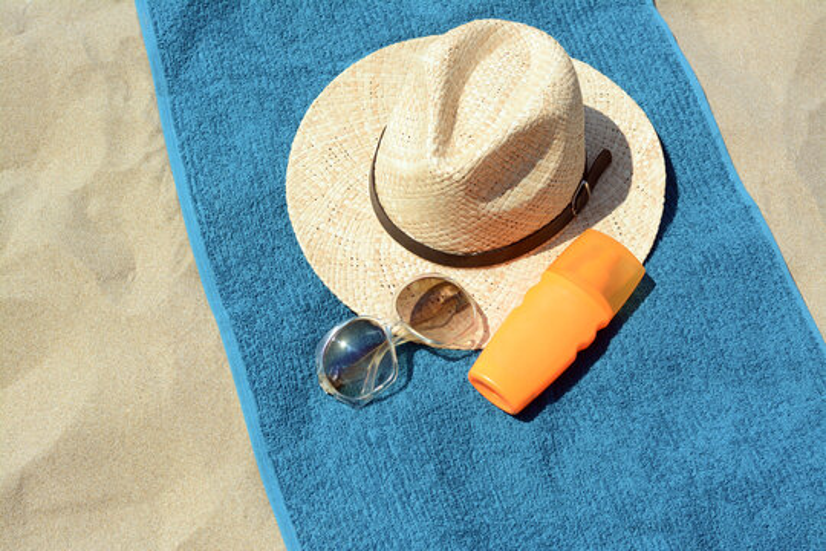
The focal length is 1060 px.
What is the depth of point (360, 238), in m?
0.92
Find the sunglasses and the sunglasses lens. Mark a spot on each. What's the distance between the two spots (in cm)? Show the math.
Sunglasses: pixel (378, 340), depth ≈ 91.7 cm
Sunglasses lens: pixel (358, 360), depth ≈ 92.7 cm
Difference across the image ≈ 2.5 cm
Depth difference = 92.7 − 91.7 = 1.0 cm
Distance = √(difference across the image² + depth difference²) = √(2.5² + 1.0²) = 2.7 cm
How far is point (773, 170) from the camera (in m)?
1.03
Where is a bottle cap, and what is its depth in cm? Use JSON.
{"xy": [600, 268], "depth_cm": 87.9}
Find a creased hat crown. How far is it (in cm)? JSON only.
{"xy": [484, 140], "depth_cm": 80.1}
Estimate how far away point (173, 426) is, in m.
0.97
